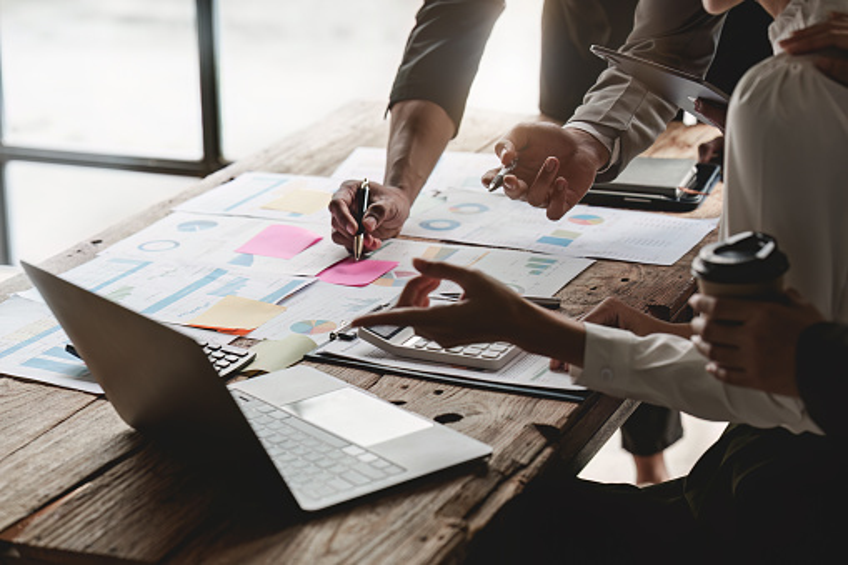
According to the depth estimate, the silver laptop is 1.31 m from the camera.
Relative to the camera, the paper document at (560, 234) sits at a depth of 1.77 m.
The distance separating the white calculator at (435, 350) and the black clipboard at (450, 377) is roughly 0.04 m.
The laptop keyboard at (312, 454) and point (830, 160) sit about 0.43 m from each other.
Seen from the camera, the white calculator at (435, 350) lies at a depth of 1.43 m.
